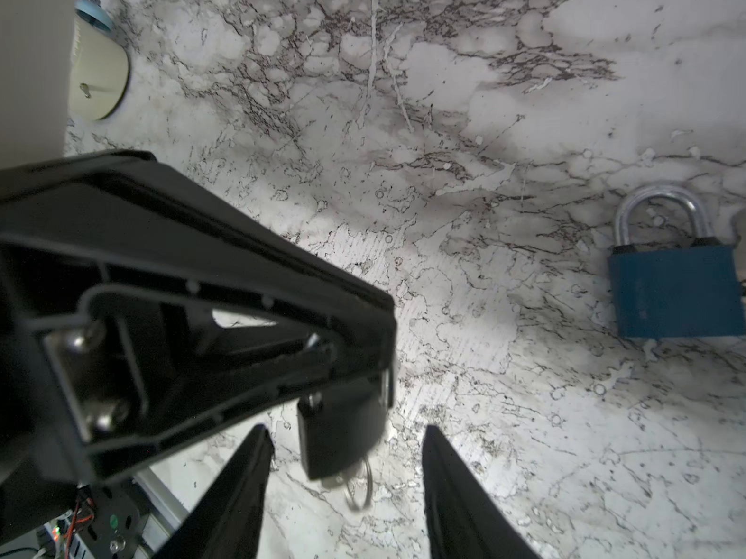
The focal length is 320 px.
If the items were listed from top to bottom as they appear in the image, would the padlock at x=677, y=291 come after the silver shackle?
(A) no
(B) yes
(B) yes
If the silver shackle slid sideways at a constant speed, which way, right or left, would get it out of the photo later?
(A) right
(B) left
(B) left
